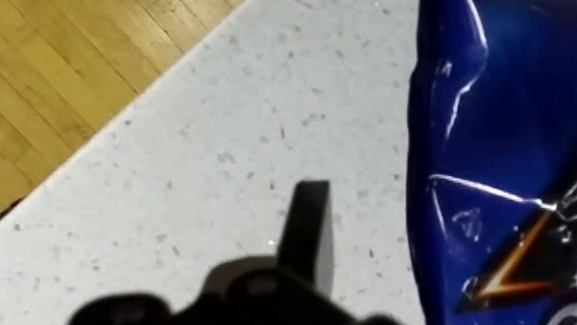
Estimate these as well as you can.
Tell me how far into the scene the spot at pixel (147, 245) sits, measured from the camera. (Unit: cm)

26.9

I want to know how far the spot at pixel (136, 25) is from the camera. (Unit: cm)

125.8

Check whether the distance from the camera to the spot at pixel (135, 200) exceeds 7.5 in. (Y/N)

Y

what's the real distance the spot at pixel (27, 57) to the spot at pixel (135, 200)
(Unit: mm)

1169

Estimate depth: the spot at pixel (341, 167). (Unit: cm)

23.3

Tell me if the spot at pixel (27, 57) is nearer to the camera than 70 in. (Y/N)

Y

